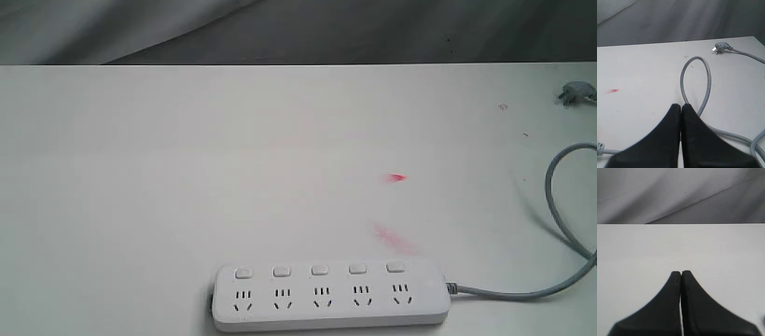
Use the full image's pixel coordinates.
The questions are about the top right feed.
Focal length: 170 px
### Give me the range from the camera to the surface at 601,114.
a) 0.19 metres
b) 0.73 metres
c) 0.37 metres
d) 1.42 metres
c) 0.37 metres

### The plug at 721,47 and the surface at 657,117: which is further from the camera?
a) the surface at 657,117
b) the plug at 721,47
b) the plug at 721,47

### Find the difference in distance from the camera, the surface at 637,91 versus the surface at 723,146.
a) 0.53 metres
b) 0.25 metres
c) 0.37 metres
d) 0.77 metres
c) 0.37 metres

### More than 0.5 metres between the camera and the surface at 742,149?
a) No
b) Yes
a) No

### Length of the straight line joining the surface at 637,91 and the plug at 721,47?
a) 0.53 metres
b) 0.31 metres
b) 0.31 metres

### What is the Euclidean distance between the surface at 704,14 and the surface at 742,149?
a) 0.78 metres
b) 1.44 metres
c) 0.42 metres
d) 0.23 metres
a) 0.78 metres

